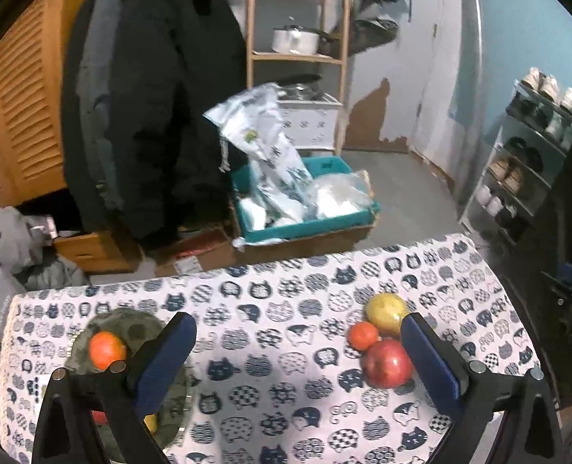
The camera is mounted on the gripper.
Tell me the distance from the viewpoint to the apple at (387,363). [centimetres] 26.6 centimeters
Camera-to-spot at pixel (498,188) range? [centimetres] 86.4 centimeters
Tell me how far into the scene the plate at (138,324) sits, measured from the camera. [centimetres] 34.1 centimeters
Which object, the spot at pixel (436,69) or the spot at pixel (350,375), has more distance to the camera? The spot at pixel (436,69)
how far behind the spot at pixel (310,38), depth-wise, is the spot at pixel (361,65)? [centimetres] 68.1 centimeters
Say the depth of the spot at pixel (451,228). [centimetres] 112.8 centimeters
